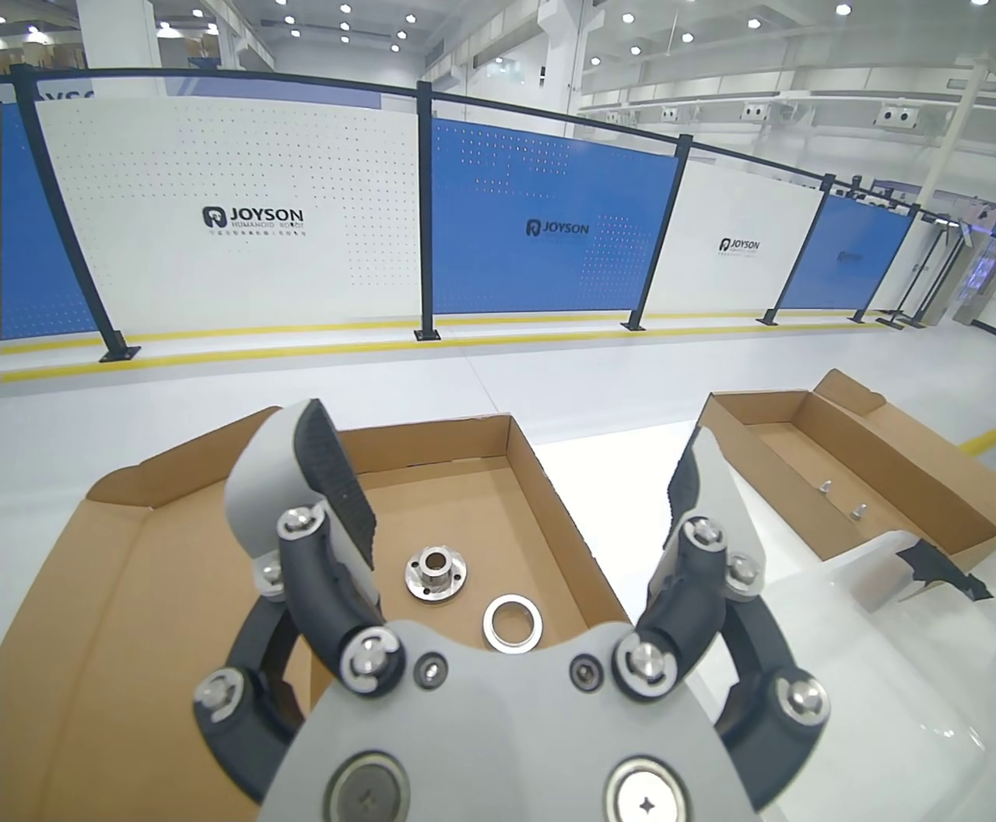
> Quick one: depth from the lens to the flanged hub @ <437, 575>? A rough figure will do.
roughly 33cm
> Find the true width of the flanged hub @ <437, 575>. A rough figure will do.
roughly 6cm
